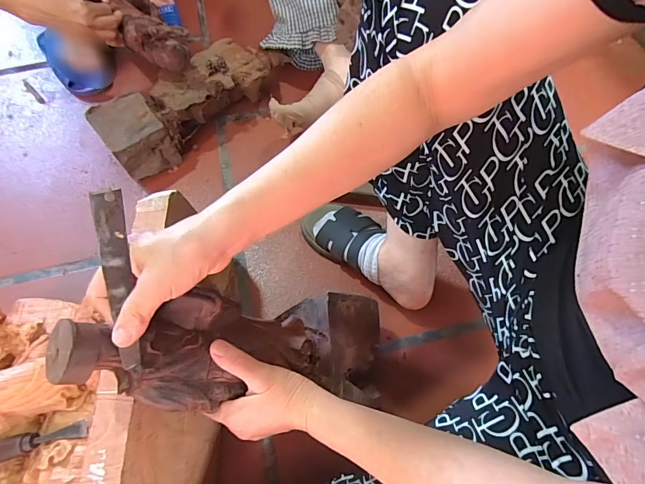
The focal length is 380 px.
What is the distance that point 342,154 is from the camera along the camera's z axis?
0.298 meters

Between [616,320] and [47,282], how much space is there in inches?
30.15

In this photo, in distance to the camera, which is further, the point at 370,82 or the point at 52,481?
the point at 52,481

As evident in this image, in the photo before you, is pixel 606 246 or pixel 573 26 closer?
pixel 606 246

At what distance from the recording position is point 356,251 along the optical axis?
0.568m

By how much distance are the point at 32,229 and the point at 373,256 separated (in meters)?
0.616

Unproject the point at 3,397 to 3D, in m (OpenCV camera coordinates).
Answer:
(-0.328, 0.160, 0.385)

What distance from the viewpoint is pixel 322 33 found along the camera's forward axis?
0.702 metres

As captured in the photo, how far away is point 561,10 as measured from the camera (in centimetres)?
19.9

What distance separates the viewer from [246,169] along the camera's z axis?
28.70 inches

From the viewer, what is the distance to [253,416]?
354 mm

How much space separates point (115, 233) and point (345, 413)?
0.247m

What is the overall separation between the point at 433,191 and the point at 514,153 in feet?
0.318

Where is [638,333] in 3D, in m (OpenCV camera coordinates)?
(0.146, 0.042, 0.174)

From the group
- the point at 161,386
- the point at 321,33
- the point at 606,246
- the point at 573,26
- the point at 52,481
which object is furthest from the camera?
the point at 321,33

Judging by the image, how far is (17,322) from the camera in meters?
0.508

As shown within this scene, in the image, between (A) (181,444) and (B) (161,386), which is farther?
(A) (181,444)

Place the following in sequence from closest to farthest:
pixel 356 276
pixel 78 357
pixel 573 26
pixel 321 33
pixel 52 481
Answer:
pixel 573 26, pixel 78 357, pixel 52 481, pixel 356 276, pixel 321 33

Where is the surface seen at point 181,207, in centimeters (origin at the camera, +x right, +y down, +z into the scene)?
(-17.0, -4.2, 45.3)

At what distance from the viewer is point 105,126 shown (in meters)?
0.646

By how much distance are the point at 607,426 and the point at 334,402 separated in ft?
0.722

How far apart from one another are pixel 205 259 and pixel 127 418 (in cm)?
18.0

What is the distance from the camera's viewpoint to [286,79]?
797mm
